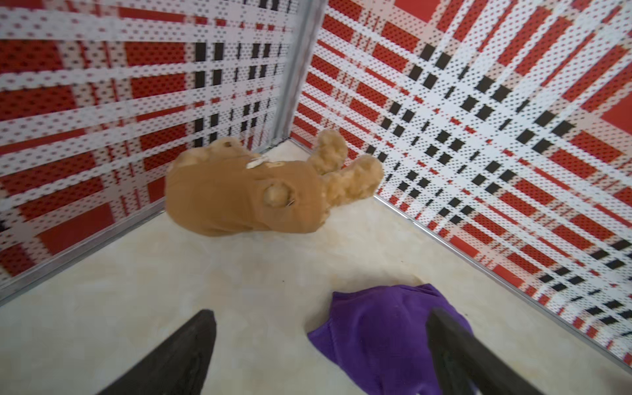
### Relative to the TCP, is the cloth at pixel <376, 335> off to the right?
yep

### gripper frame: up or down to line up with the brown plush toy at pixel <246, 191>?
down

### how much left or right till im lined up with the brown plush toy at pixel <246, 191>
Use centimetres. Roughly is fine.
left 8 cm

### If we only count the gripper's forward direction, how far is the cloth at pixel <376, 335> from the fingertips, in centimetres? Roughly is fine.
approximately 9 cm

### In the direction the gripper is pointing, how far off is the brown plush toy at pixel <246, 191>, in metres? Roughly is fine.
approximately 0.18 m

